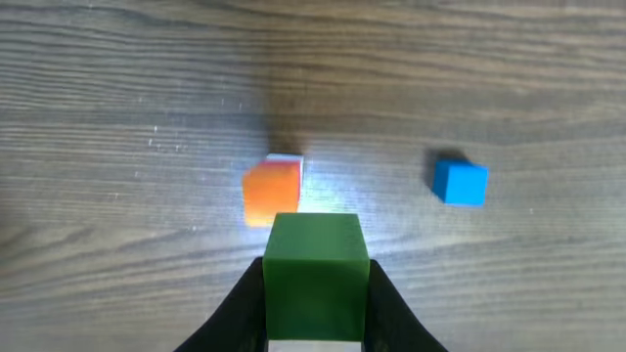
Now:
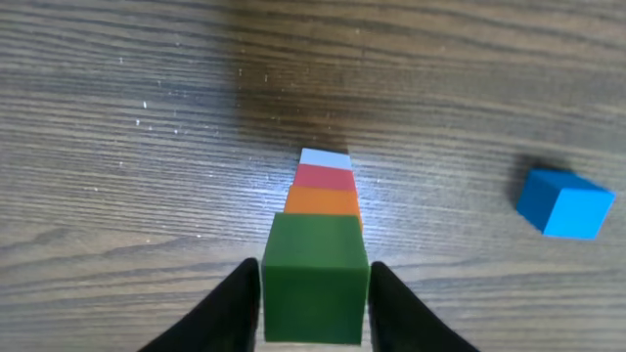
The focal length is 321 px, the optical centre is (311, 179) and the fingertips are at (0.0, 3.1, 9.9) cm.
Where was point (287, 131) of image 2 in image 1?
[257, 142]
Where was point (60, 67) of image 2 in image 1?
[97, 106]
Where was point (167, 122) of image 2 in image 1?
[171, 140]
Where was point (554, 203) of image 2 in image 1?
[448, 179]
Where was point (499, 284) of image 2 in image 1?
[432, 255]
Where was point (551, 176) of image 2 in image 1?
[448, 162]
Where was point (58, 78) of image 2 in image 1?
[95, 113]
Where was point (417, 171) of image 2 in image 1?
[355, 166]
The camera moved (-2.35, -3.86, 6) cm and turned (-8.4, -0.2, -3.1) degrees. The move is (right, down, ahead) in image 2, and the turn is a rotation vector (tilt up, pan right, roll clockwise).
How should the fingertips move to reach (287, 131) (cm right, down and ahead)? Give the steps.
In image 1: (257, 142)
Lens distortion: small
Without the rotation = (257, 142) rotated by (8.4, 0.2, 3.1) degrees = (260, 90)
Disparity in y = 90 - 131 = -41 px
Pixels from centre = 90 - 179 = -89 px
Depth = (focal length × move down - pixels from centre × move ahead) / disparity = (321 × (-3.86) - (-89) × 6) / (-41) = (-1239.06 - (-534)) / (-41) = -705.06 / (-41) = 17.2 cm
Right of the camera = (x - centre x) × depth / focal length = (287 - 311) × 17.2 / 321 = -1.3 cm
Down from the camera = (y - centre y) × depth / focal length = (131 - 179) × 17.2 / 321 = -2.6 cm
Offset = (right, down, depth) - fingertips = (-1.3, -2.6, 17.2) - (0.0, 3.1, 9.9) = (-1.3, -5.7, 7.3) cm
Would the fingertips close on that exact spot? no
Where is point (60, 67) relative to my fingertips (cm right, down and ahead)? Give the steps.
In image 1: (97, 106)
Lens distortion: small
Without the rotation = (97, 106) rotated by (8.4, 0.2, 3.1) degrees = (94, 42)
Disparity in x = 94 - 60 = 34 px
Pixels from centre = 94 - 311 = -217 px
Depth = (focal length × move right - pixels from centre × move ahead) / disparity = (321 × (-2.35) - (-217) × 6) / 34 = (-754.35 - (-1302)) / 34 = 547.65 / 34 = 16.1 cm
Right of the camera = (x - centre x) × depth / focal length = (60 - 311) × 16.1 / 321 = -12.6 cm
Down from the camera = (y - centre y) × depth / focal length = (67 - 179) × 16.1 / 321 = -5.6 cm
Offset = (right, down, depth) - fingertips = (-12.6, -5.6, 16.1) - (0.0, 3.1, 9.9) = (-12.6, -8.7, 6.2) cm
Would the fingertips close on that exact spot? no
